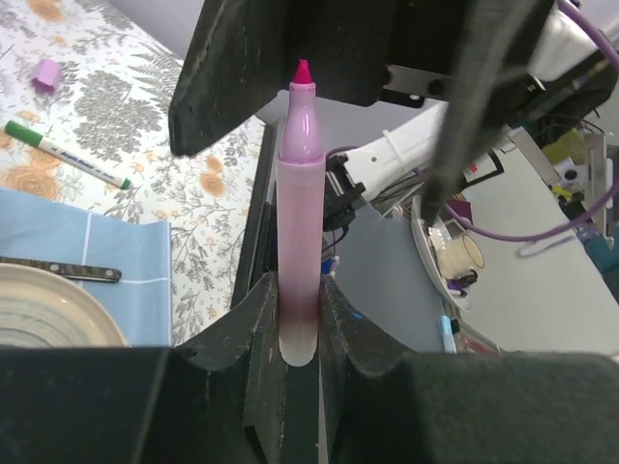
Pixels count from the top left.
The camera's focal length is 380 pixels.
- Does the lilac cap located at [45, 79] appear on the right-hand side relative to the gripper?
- Nope
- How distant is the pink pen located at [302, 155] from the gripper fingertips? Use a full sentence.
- The distance from the fingertips to the pink pen located at [302, 155] is 6.1 cm.
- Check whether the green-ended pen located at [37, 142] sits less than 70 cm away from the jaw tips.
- Yep
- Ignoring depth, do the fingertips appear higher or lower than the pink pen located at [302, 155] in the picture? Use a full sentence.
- The fingertips are lower in the picture.
